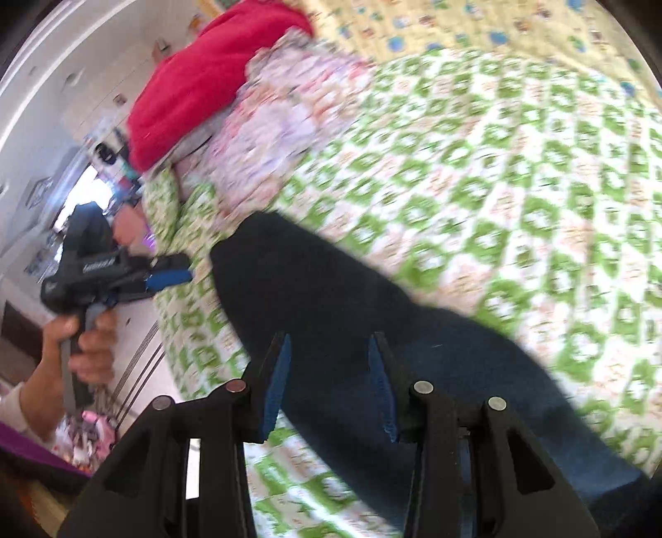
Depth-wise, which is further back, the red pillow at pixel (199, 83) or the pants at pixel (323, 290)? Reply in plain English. the red pillow
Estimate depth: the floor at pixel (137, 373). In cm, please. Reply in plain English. About 188.2 cm from the camera.
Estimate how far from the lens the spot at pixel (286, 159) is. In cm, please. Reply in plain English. Depth: 40.7 cm.
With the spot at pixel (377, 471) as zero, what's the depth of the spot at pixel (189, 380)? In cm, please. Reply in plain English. It's 14.3 cm deeper.
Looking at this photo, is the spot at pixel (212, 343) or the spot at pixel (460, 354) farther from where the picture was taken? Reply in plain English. That's the spot at pixel (212, 343).
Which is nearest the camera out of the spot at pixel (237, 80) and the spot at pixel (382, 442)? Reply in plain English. Closer: the spot at pixel (382, 442)
